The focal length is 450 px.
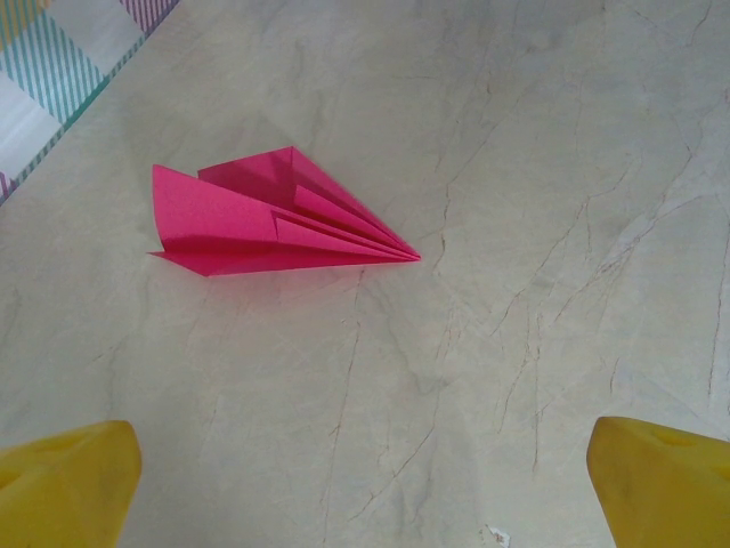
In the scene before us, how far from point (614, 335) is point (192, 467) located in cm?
23.9

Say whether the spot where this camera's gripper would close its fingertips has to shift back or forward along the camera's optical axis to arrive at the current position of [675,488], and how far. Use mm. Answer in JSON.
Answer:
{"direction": "back", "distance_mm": 23}

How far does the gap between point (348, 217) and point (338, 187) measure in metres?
0.035

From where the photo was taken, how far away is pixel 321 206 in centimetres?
28.8

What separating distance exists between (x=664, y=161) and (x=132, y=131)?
46.9cm

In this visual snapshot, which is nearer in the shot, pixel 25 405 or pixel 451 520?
pixel 451 520

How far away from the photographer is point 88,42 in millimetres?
548

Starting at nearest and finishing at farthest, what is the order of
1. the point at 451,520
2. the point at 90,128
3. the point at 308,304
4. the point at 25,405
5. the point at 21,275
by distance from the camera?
the point at 451,520
the point at 308,304
the point at 25,405
the point at 21,275
the point at 90,128

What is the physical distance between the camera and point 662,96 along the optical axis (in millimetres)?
288

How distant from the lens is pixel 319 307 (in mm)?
283

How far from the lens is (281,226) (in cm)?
28.9

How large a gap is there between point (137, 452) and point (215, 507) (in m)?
0.169

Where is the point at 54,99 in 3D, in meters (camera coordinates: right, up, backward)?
(-0.361, 0.208, -0.525)

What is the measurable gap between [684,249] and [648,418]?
0.095 m

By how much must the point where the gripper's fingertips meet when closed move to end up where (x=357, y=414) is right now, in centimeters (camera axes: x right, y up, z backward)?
(-0.1, -4.0, -14.8)

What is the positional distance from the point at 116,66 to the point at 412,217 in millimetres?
510

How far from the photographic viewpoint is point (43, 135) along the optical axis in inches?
20.54

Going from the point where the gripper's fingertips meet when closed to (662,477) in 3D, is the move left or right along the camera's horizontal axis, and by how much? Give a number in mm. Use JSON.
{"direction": "right", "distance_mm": 49}

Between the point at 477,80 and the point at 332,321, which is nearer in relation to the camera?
the point at 332,321

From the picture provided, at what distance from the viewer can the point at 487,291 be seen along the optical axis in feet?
0.836

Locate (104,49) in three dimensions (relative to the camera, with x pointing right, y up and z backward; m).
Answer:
(-0.324, 0.288, -0.565)

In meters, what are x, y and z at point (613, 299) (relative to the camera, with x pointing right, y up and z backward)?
(0.133, -0.013, -0.232)

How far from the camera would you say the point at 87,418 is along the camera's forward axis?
293 millimetres

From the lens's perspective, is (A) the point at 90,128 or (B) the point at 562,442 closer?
(B) the point at 562,442

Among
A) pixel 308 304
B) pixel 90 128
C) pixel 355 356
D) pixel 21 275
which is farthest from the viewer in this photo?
pixel 90 128

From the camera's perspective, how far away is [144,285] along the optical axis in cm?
34.1

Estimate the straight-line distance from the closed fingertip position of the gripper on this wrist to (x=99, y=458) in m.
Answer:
0.050
